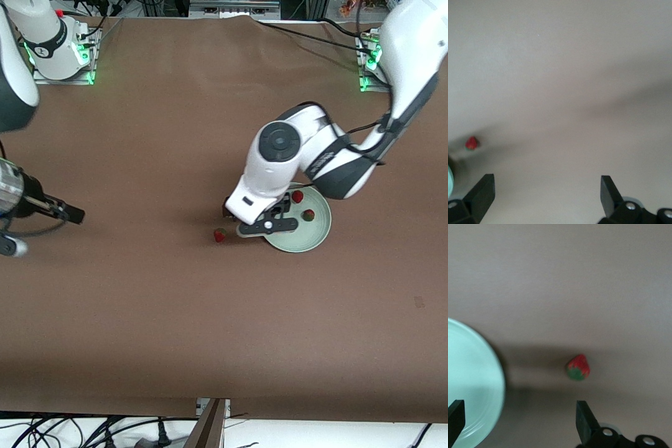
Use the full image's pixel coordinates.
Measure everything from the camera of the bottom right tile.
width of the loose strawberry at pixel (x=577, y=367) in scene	1.2 in
